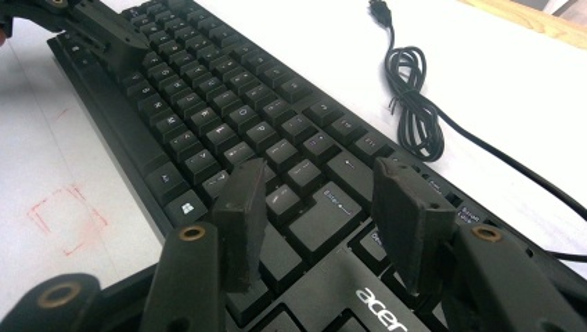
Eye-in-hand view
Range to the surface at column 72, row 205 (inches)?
Roughly 6.7 inches.
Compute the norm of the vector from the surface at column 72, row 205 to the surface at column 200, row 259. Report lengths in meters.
Roughly 0.153 meters.
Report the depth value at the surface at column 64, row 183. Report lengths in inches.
Roughly 7.1 inches.
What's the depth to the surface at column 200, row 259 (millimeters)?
Roughly 62 millimeters.
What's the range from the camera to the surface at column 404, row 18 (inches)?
Roughly 11.8 inches.
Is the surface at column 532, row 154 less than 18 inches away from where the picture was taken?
Yes.
